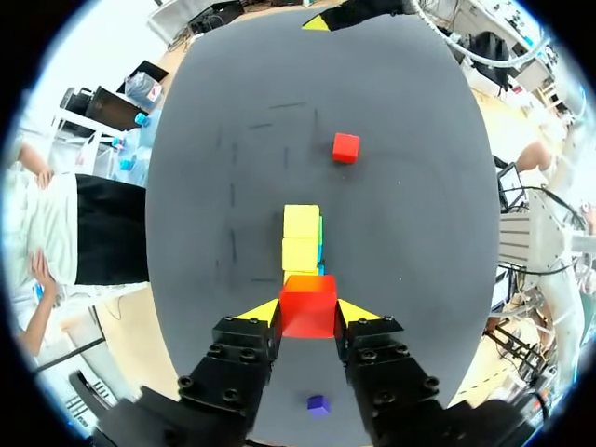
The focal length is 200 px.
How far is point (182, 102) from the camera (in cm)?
28.9
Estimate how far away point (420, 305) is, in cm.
24.8
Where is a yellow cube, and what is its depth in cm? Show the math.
Location: (301, 218)
Endpoints: (284, 221), (318, 221)
Apparent size = 318 − 284 = 34 px
Real size ≈ 3.1 cm
Depth = focal length × real size ÷ apparent size = 200 × 3.1 ÷ 34 = 18.2 cm
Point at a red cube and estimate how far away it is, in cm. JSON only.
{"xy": [346, 144], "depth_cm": 22.8}
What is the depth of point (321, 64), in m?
0.26
